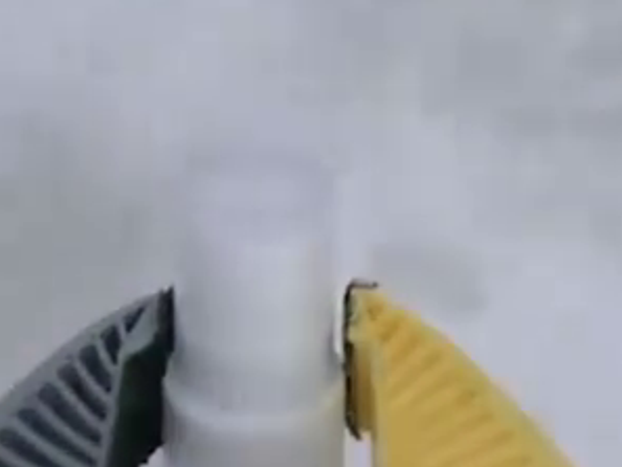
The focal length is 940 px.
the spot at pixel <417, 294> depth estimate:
0.178 meters
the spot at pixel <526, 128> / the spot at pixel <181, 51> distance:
0.067 meters
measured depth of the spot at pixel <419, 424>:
0.106 meters
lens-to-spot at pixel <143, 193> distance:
0.184 meters
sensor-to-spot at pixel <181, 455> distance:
0.122 meters
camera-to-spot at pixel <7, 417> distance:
0.103 meters
